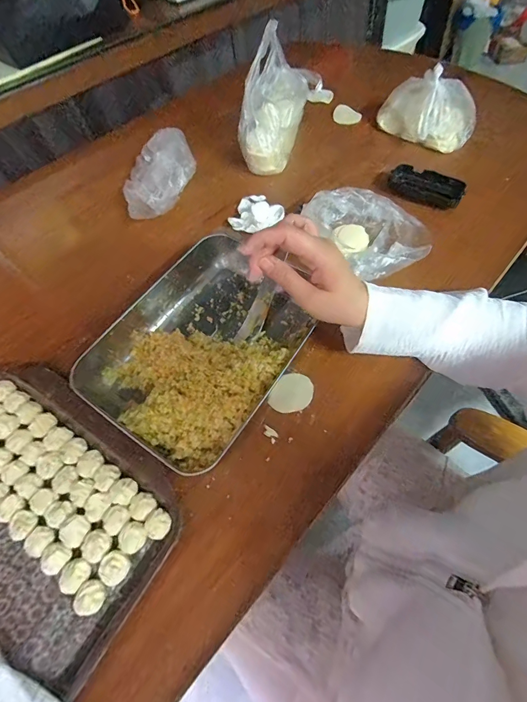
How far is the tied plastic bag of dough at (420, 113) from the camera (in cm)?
61.5
